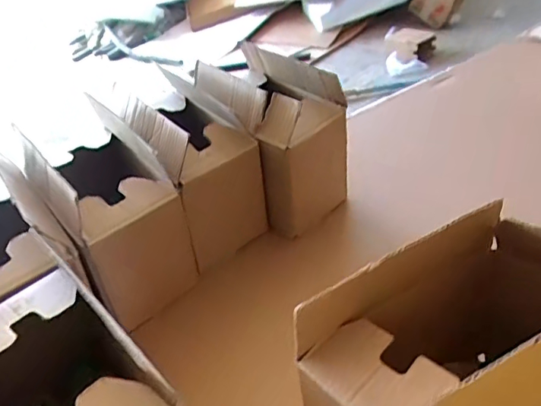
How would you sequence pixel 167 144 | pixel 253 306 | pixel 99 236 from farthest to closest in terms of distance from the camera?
pixel 253 306 → pixel 167 144 → pixel 99 236

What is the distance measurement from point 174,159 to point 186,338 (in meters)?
0.30

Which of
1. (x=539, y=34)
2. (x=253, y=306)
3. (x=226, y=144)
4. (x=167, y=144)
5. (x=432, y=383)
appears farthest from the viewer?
(x=539, y=34)

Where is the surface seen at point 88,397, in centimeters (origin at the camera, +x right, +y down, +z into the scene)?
(-13.9, 14.8, 39.2)

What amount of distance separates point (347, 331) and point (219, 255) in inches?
14.56

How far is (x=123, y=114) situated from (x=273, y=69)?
0.25 meters

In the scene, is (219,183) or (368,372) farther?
(219,183)

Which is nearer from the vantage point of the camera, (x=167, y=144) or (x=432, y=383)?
(x=432, y=383)

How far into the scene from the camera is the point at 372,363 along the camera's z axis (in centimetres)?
39.3

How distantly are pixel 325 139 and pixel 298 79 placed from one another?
10.4 cm

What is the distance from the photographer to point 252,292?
2.624 ft

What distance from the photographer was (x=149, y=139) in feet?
2.26

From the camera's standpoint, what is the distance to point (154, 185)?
638 millimetres

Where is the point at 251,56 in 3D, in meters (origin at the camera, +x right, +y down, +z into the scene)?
(-0.032, -0.244, 0.860)

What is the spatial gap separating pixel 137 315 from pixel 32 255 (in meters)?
0.25

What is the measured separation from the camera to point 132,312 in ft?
2.47

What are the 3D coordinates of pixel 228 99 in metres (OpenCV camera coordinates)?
(-0.060, -0.148, 0.735)

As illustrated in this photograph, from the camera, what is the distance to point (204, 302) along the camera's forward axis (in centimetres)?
79.0

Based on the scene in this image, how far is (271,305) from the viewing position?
80.8 cm

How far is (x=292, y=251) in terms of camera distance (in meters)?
0.77

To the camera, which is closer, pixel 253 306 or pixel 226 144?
pixel 226 144

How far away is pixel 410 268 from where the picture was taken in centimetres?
44.6

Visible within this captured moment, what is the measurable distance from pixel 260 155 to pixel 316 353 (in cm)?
36.6
